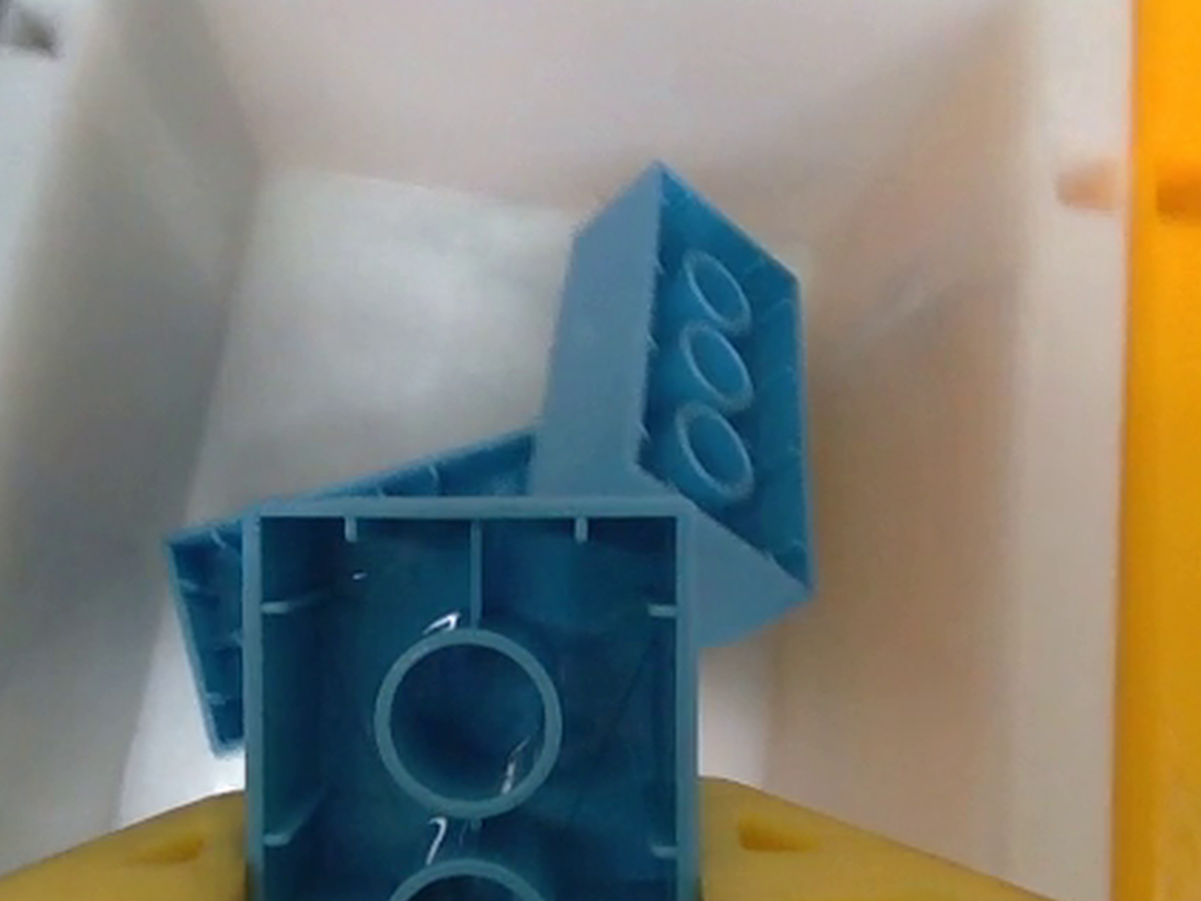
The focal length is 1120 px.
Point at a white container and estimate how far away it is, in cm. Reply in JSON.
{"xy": [386, 21], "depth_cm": 14.5}
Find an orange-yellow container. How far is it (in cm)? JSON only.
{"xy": [1185, 306], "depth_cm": 10.8}
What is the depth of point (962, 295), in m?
0.125
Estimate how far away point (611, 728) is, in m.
0.080
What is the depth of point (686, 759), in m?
0.074
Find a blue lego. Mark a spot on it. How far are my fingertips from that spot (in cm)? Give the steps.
Where the fingertips would meet: at (464, 842), depth ≈ 9.3 cm
Blue lego: at (472, 762), depth ≈ 8.1 cm
Forward = object depth - fingertip depth = 8.1 - 9.3 = -1.2 cm
Right of the fingertips ≈ 0.0 cm
Down from the fingertips ≈ -1.1 cm
Distance = √(forward² + right² + down²) = √((-1.2)² + 0.0² + (-1.1)²) = 1.6 cm
